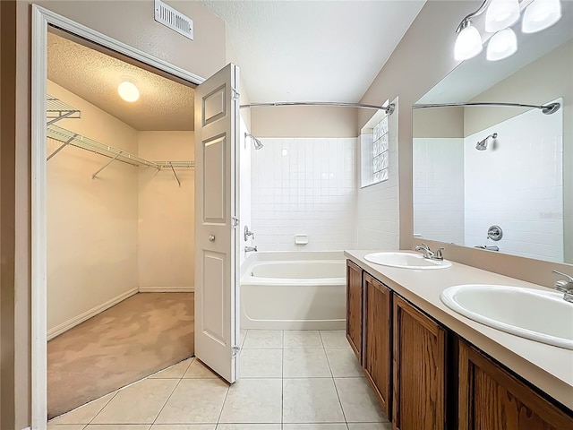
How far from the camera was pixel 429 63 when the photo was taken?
1.83m

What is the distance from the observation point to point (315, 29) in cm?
210

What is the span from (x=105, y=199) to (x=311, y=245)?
2636 mm

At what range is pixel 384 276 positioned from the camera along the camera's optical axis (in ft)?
4.13

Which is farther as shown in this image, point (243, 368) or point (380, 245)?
point (380, 245)

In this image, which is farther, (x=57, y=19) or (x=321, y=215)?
(x=321, y=215)

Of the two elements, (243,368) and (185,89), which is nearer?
(243,368)

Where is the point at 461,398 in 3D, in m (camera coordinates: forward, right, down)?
(0.75, 0.51, 0.53)

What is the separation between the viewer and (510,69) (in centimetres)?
122

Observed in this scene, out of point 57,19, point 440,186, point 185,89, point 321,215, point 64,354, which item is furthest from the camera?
point 321,215

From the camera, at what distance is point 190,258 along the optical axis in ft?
12.5

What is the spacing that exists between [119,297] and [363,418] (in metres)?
3.23

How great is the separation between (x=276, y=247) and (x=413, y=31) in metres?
2.68

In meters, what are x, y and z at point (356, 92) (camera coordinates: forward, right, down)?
(3.28, 0.89, -1.55)

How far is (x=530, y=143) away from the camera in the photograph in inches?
44.5

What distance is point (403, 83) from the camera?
2.23 meters

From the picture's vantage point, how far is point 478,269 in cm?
138

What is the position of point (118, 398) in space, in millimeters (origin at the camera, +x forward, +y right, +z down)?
(1585, -1030, 1123)

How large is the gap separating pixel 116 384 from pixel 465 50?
116 inches

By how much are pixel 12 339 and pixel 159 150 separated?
3074mm

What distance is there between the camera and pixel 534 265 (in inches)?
43.0

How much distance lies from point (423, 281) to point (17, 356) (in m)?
1.89

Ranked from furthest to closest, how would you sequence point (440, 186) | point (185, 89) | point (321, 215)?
point (321, 215)
point (185, 89)
point (440, 186)
